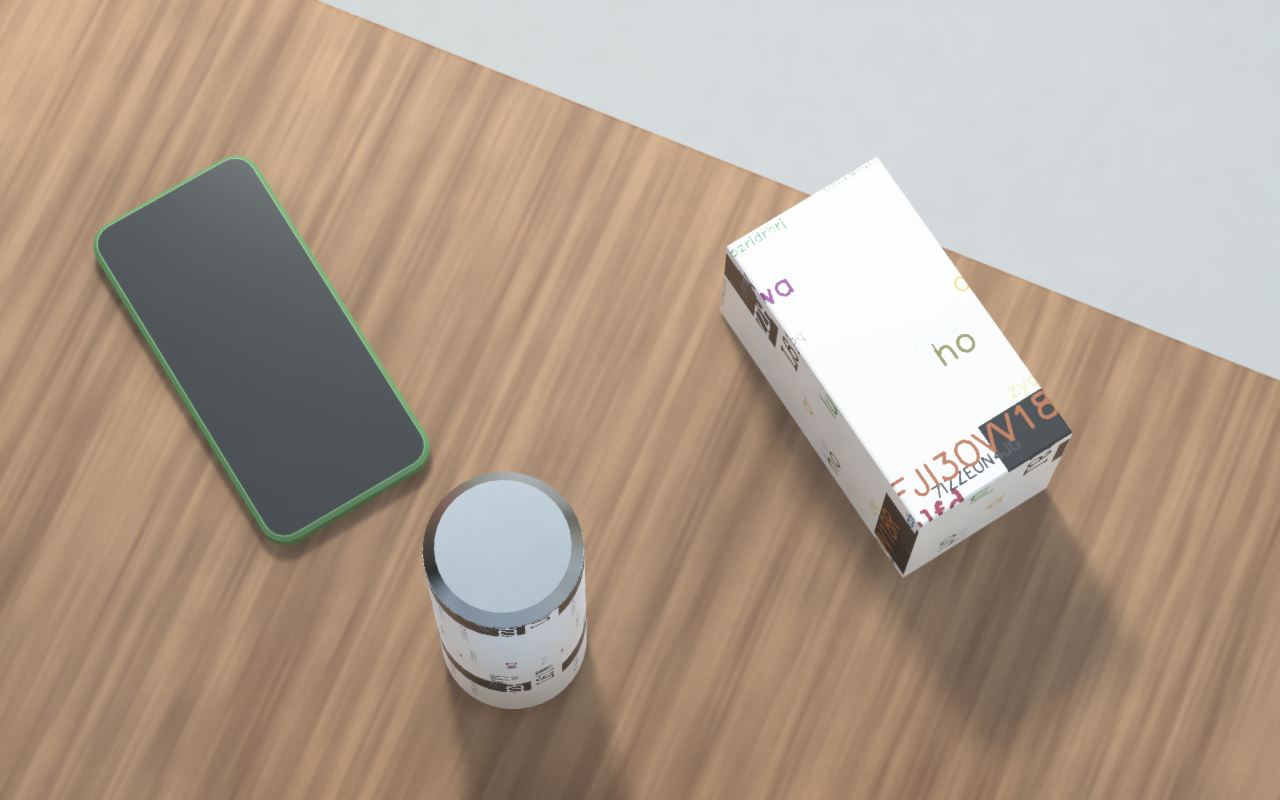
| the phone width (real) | 2.7 inches. |
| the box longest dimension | 5.4 inches. |
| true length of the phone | 5.8 inches. |
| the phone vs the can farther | The phone. |
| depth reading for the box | 43.6 inches. |
